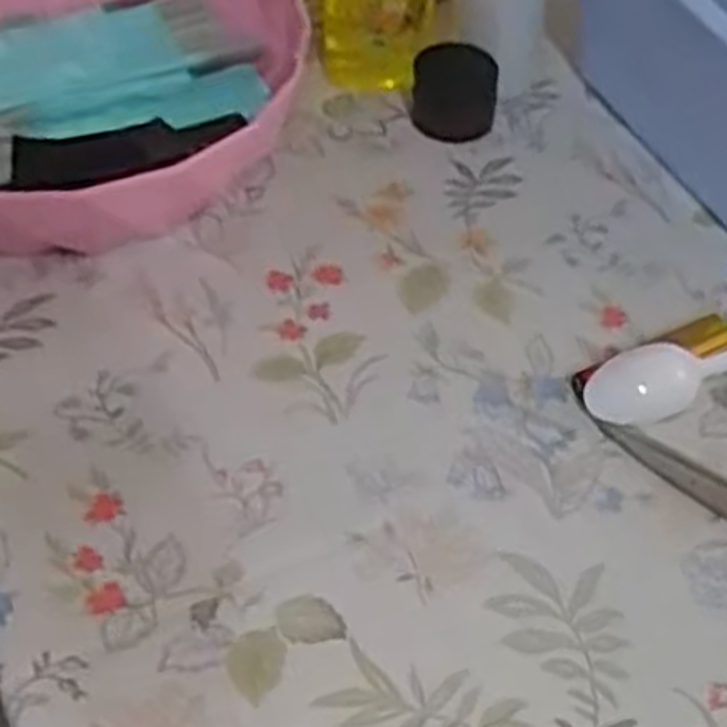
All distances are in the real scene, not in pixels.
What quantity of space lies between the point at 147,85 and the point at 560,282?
221mm

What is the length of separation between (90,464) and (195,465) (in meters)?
0.04

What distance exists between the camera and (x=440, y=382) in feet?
1.54

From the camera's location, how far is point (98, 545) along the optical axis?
16.44 inches

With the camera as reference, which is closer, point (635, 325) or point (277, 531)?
point (277, 531)

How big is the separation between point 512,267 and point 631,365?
0.289 ft

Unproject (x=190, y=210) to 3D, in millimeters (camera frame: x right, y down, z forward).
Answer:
(-78, -69, 516)

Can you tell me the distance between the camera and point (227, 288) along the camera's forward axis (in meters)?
0.51

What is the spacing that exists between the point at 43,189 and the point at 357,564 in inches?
7.88

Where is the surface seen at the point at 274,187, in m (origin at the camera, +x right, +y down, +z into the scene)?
(-0.043, -0.087, 0.556)

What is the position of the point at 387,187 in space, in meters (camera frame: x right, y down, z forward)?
(0.014, -0.088, 0.557)

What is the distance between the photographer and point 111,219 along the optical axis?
1.630ft

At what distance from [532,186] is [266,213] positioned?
5.36 inches

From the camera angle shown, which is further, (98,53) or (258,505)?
(98,53)

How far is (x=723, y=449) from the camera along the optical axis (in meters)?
0.44

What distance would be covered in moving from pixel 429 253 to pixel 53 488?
20.5 cm

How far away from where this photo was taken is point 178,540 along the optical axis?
416 millimetres

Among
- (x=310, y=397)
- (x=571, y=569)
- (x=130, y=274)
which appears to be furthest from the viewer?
(x=130, y=274)

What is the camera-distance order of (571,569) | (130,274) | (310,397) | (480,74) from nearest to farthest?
(571,569)
(310,397)
(130,274)
(480,74)

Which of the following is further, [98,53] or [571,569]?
[98,53]

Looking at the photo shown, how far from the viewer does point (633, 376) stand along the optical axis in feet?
1.49

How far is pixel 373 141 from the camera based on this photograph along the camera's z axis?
0.58 meters

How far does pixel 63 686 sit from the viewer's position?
0.38 m
